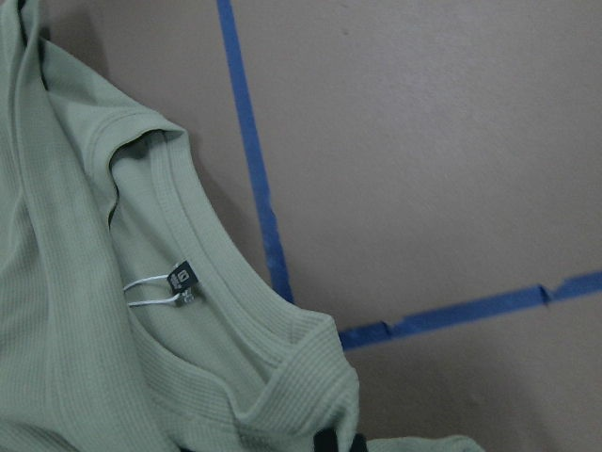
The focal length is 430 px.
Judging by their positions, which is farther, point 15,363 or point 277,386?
point 15,363

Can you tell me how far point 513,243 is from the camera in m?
0.22

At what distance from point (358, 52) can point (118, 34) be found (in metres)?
0.17

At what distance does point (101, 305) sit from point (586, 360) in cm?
23.8

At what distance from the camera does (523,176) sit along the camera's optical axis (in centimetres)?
22.7

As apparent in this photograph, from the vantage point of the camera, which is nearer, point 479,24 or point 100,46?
point 479,24

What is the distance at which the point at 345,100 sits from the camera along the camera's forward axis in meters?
0.26

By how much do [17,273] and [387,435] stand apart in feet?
0.71

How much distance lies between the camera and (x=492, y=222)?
224mm

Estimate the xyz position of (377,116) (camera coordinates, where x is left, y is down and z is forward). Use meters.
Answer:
(-0.044, -0.063, 0.252)

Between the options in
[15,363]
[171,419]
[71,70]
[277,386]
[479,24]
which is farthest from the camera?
[71,70]

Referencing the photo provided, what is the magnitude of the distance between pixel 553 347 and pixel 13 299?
28.2cm

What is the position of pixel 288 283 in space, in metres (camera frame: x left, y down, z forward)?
(0.007, 0.032, 0.235)

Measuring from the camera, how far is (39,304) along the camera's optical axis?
0.795 ft

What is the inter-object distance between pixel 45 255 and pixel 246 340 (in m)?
0.12

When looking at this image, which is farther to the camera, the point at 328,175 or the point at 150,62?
the point at 150,62

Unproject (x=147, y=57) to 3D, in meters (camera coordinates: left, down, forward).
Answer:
(0.106, -0.114, 0.297)

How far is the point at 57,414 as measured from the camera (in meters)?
0.20

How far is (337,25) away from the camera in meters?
0.28

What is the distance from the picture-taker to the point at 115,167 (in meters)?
0.26

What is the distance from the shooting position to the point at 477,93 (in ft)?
0.80

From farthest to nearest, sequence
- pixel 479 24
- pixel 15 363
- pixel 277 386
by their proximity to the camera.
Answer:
pixel 479 24 → pixel 15 363 → pixel 277 386

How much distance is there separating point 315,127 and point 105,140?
0.13m
